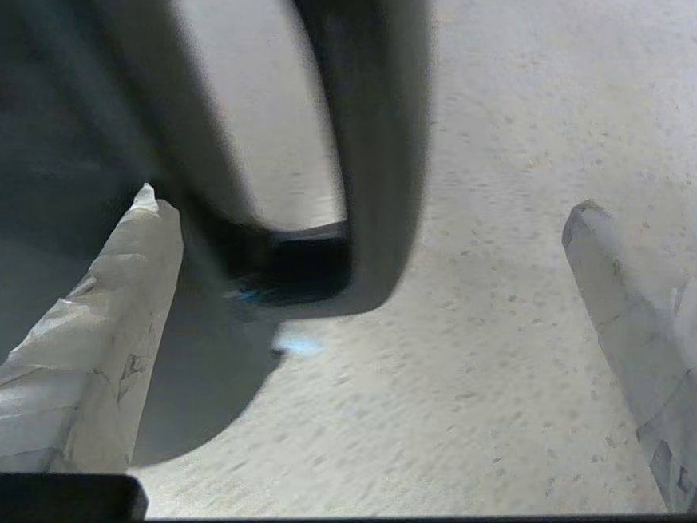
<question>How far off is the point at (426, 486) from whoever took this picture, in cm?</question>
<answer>~20.1 cm</answer>
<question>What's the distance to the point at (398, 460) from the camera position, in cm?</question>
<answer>~20.6 cm</answer>
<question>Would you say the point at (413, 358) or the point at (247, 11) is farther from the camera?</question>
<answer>The point at (247, 11)</answer>
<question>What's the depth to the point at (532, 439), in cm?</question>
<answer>~20.8 cm</answer>
